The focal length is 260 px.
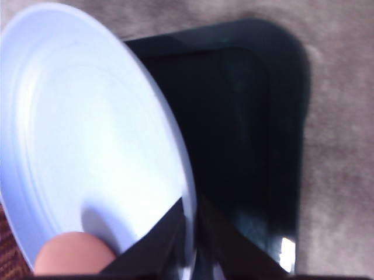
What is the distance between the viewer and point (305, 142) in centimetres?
10.1

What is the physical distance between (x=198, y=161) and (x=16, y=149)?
166 mm

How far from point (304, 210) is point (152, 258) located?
0.066 m

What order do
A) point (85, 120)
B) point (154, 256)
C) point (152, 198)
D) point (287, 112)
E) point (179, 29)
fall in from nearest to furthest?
point (154, 256)
point (287, 112)
point (179, 29)
point (152, 198)
point (85, 120)

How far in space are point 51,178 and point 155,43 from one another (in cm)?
14.6

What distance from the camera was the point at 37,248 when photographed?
0.212 metres

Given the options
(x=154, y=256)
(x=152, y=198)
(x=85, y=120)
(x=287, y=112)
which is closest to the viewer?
(x=154, y=256)

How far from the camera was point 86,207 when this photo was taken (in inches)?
7.37

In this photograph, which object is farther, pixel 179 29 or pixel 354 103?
pixel 179 29

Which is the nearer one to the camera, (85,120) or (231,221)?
(231,221)

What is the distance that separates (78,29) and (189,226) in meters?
0.112

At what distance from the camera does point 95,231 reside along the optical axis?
0.186 m

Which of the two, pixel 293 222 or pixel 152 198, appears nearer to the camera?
pixel 293 222

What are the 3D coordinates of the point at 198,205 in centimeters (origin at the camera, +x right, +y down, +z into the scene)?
(0.2, 2.7, 11.0)

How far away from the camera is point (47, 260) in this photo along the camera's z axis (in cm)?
16.5

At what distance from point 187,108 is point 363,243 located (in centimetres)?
8.8

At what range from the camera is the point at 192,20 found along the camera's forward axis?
4.58 inches

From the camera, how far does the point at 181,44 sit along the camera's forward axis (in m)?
0.115

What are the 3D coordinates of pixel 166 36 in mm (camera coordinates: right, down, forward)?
(-11, -46, 119)

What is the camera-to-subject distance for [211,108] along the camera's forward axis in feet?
0.381

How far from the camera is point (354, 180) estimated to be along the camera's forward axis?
0.095m

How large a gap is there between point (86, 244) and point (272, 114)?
143 millimetres

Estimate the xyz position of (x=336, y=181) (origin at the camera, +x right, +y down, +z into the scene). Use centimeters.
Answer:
(5.3, 1.6, 9.8)
